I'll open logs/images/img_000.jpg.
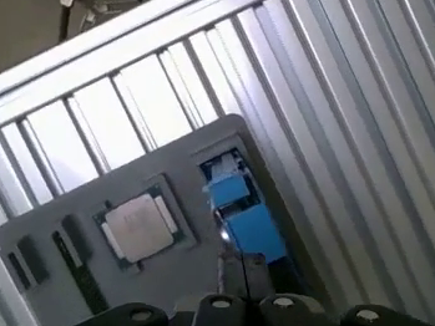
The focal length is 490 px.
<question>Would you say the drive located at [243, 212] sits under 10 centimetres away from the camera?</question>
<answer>No</answer>
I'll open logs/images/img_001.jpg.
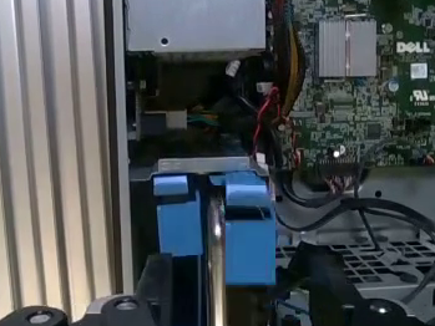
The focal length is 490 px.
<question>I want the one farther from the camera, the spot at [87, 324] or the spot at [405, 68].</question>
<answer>The spot at [405, 68]</answer>
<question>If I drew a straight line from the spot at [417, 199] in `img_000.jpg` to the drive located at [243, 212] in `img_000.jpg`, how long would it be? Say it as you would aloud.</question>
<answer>Twenty-two centimetres</answer>
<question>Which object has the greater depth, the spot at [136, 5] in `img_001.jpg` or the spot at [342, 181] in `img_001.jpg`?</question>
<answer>The spot at [342, 181] in `img_001.jpg`</answer>
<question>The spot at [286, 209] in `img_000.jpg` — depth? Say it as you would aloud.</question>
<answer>Thirty-eight centimetres</answer>
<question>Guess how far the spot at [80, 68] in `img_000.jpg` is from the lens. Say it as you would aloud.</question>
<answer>Thirty-six centimetres</answer>
